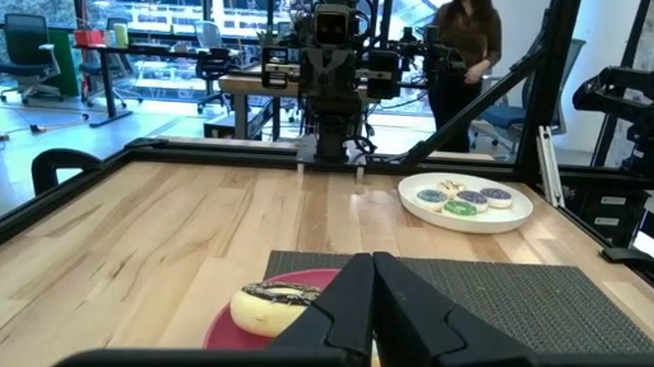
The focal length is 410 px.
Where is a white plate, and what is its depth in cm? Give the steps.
Location: (496, 221)
Endpoints: (399, 192), (529, 214)
Apparent span = √((529 - 399)² + (214 - 192)²) = 132 px
Real span ≈ 18.6 cm
Depth = focal length · real span / apparent span = 410 · 18.6 / 132 = 57.8 cm
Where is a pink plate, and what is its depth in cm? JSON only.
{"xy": [227, 337], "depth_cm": 31.1}
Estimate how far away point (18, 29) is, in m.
3.92
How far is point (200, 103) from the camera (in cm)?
374.6
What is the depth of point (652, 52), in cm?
325.4
